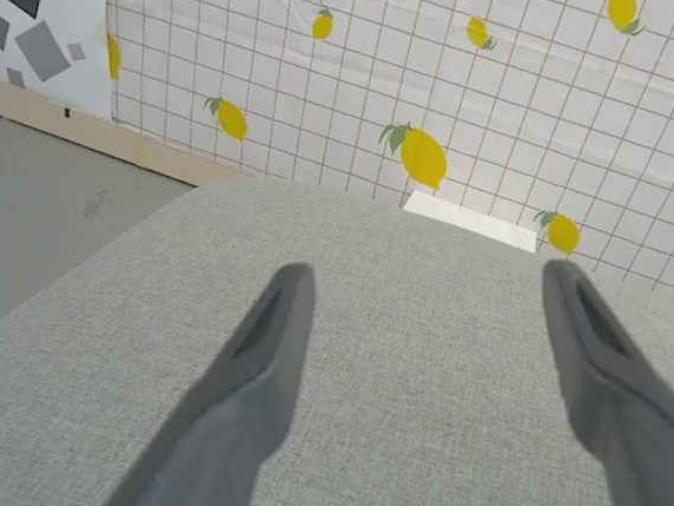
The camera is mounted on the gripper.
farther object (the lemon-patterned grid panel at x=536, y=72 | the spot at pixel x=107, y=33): the spot at pixel x=107, y=33
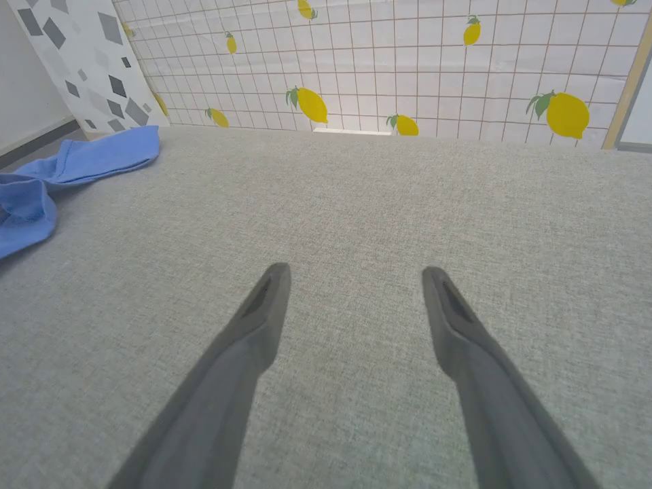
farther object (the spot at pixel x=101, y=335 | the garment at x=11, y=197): the garment at x=11, y=197
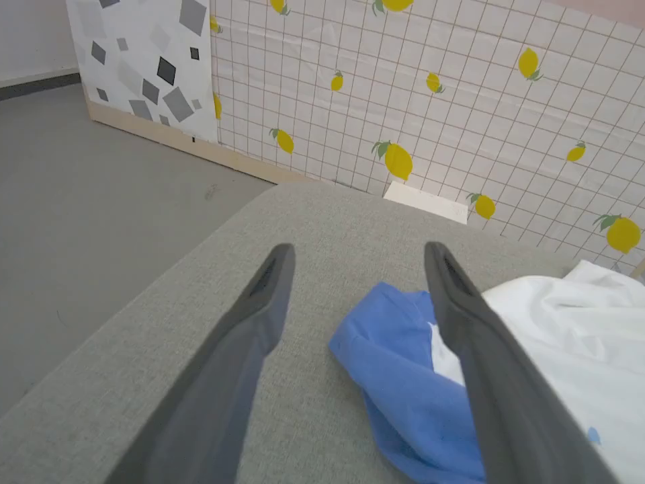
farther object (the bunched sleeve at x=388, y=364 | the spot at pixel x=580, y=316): the spot at pixel x=580, y=316
